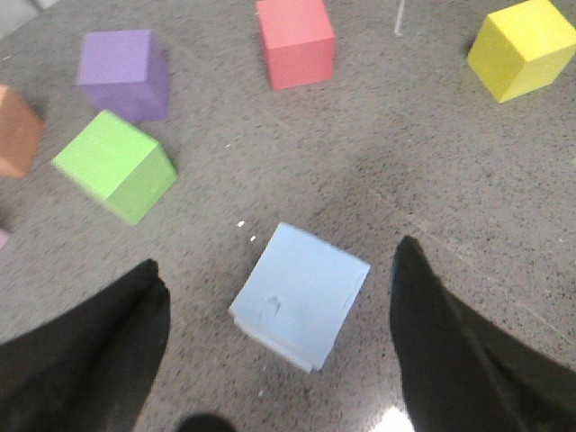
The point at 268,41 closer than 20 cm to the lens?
Nope.
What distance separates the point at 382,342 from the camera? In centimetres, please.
34.7 cm.
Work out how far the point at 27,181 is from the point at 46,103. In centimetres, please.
8.8 cm.
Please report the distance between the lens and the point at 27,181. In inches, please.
16.3 in.
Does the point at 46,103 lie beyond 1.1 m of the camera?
Nope.
